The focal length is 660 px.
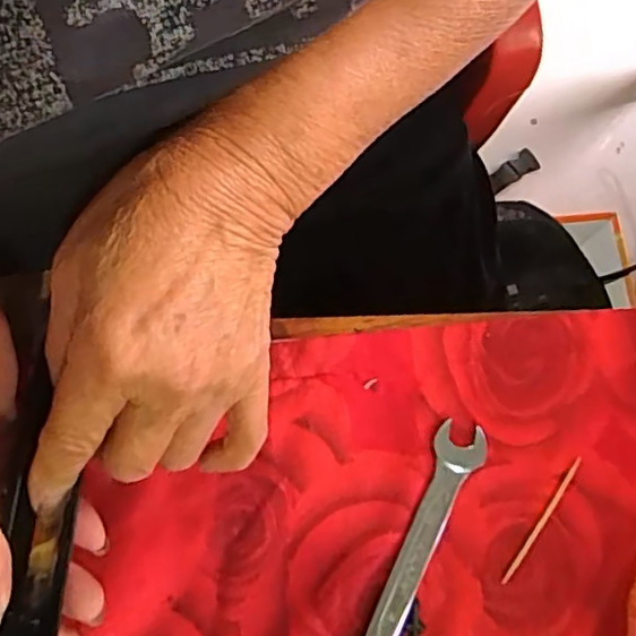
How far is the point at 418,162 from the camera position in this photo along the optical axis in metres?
0.411

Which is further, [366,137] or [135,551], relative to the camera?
[135,551]

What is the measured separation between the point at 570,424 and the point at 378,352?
91mm

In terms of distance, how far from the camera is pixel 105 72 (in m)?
0.194

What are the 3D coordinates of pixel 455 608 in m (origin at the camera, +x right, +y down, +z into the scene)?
(0.056, 0.118, 0.309)

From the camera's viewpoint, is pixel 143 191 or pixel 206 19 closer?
pixel 206 19

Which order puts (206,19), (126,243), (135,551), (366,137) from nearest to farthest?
(206,19) < (126,243) < (366,137) < (135,551)

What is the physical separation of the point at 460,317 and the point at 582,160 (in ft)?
2.119

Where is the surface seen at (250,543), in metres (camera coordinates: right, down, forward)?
(-0.031, 0.093, 0.303)

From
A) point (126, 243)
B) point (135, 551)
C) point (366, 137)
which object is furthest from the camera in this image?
point (135, 551)

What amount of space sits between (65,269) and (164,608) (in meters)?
0.153

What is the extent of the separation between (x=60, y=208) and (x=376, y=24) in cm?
14.1

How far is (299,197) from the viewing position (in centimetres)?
24.3

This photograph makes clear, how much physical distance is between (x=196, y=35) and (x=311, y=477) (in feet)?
0.640

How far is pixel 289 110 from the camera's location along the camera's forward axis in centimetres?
22.3

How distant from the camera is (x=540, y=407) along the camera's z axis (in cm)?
31.6

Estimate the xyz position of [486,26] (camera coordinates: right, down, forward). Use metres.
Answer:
(0.063, -0.111, 0.239)

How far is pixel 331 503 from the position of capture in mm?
307

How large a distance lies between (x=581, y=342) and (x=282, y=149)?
174 mm

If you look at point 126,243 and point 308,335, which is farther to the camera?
point 308,335

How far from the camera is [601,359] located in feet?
1.046

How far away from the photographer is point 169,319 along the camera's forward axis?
0.220 meters

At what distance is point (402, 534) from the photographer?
0.307 meters
